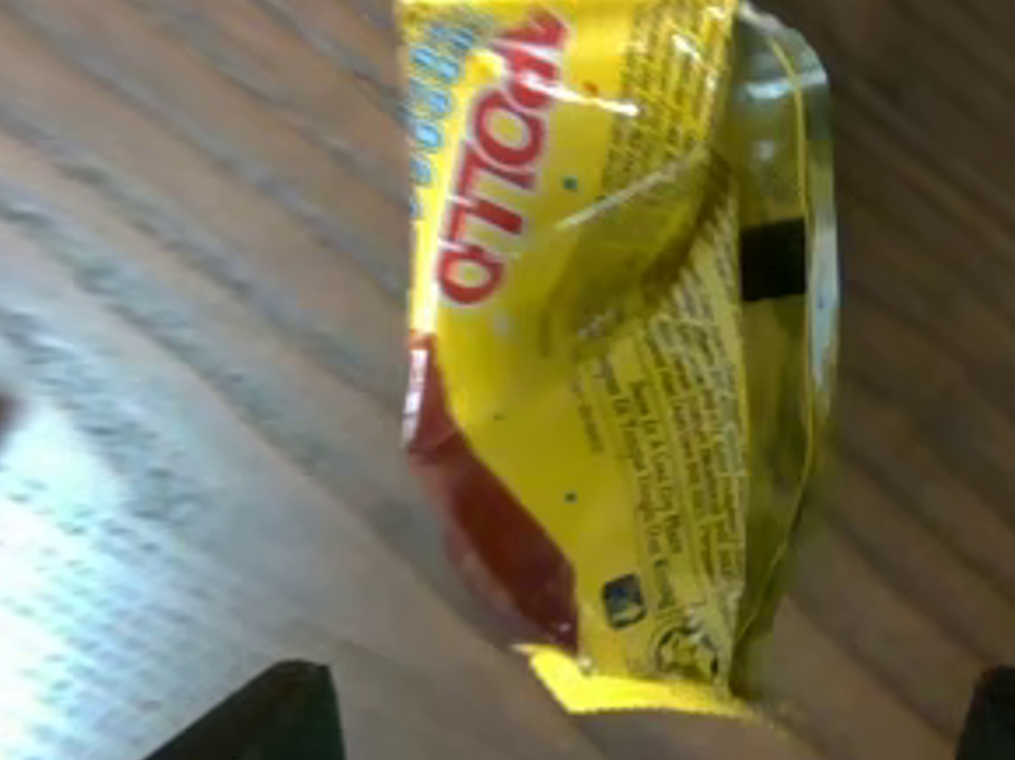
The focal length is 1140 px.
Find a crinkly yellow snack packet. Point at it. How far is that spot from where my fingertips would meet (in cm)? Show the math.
Where the fingertips would meet: pixel (630, 727), depth ≈ 9.5 cm
Crinkly yellow snack packet: pixel (621, 292), depth ≈ 13.5 cm
Ahead = object depth - fingertip depth = 13.5 - 9.5 = 4.0 cm
Right of the fingertips ≈ -0.2 cm
Down from the fingertips ≈ -3.8 cm
Distance = √(ahead² + right² + down²) = √(4.0² + (-0.2)² + (-3.8)²) = 5.5 cm
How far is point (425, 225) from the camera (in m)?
0.132
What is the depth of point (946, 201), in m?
0.172
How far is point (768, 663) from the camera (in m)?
0.178
